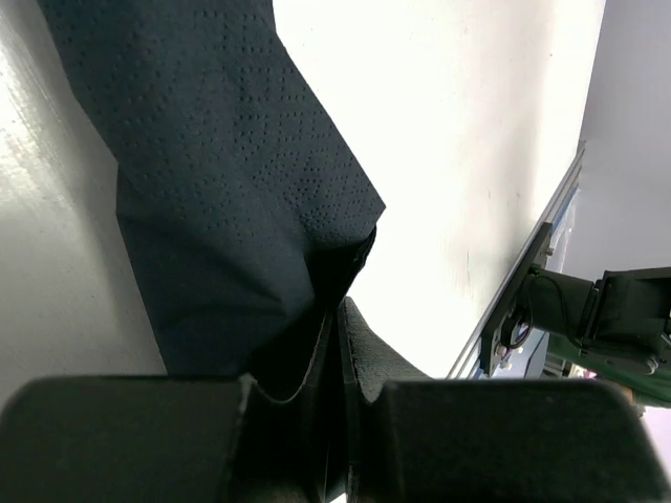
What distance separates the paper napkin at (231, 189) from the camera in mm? 95 mm or so.
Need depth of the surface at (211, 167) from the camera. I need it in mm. The surface at (211, 167) sits about 91 mm away.
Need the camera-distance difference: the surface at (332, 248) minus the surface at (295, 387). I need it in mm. I'd say 53 mm.
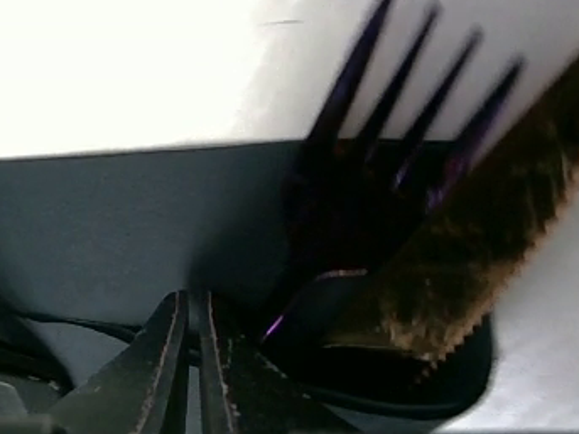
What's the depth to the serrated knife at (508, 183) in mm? It's about 113 mm away.
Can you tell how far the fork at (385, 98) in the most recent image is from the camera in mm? Maybe 116 mm.
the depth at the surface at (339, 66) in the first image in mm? It's 130 mm away.
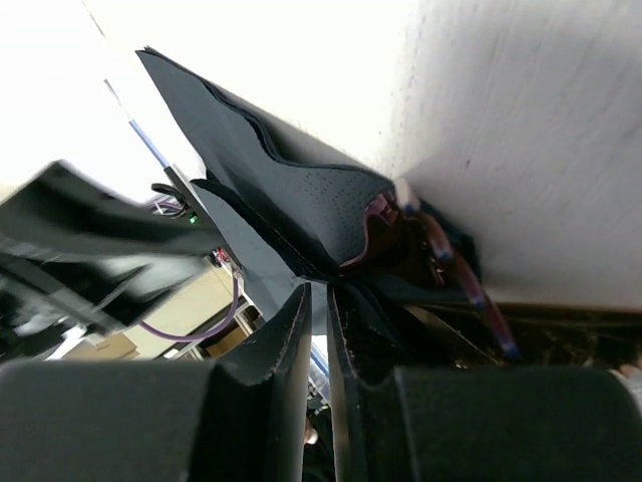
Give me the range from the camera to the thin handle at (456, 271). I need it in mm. Somewhere near 95 mm.
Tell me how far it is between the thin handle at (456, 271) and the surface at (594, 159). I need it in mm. Close to 44 mm.
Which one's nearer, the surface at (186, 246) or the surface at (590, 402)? Pretty sure it's the surface at (590, 402).
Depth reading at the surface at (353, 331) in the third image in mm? Around 95 mm.
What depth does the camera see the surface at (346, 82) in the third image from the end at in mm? The camera is 135 mm from the surface at (346, 82) in the third image from the end.
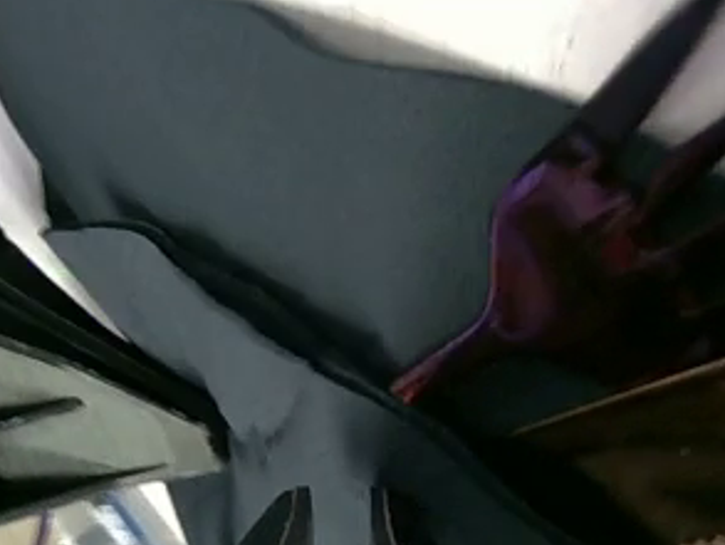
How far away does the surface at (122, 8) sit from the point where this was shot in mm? That's 181 mm.
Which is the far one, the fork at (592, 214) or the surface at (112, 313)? The surface at (112, 313) is farther.
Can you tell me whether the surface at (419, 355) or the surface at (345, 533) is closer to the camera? The surface at (419, 355) is the nearer one.
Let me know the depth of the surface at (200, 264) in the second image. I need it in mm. Looks like 154 mm.
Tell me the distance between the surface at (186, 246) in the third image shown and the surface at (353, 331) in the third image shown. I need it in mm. About 168 mm apart.
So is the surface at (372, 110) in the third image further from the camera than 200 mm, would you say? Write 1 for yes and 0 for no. 0
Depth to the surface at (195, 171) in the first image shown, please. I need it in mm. Looks like 88 mm.
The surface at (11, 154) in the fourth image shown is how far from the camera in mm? It's 284 mm away.
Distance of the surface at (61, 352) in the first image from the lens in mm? That's 84 mm.
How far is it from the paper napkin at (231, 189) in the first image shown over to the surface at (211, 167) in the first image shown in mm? They're about 7 mm apart.
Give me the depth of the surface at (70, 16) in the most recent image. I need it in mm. About 199 mm.
